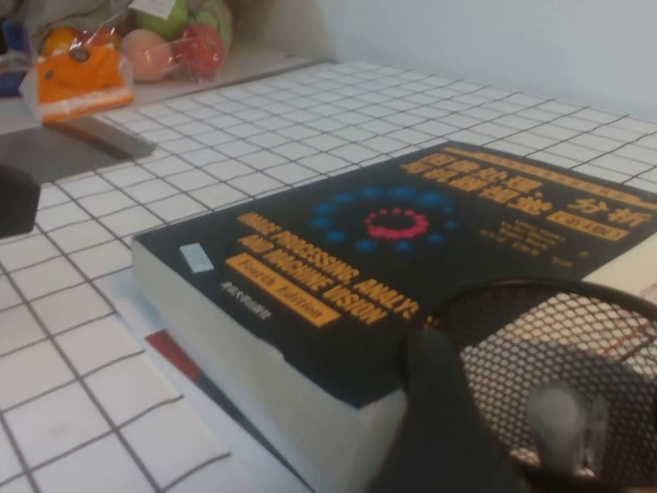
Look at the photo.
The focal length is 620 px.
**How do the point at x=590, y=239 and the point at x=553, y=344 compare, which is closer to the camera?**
The point at x=553, y=344.

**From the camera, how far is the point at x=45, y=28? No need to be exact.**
1010 mm.

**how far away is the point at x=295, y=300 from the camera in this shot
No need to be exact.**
280 mm.

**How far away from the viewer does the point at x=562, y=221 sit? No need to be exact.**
345 mm.

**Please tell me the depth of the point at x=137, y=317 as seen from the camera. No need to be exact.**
377 mm.

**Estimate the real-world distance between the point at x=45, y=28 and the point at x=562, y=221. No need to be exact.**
945 mm.

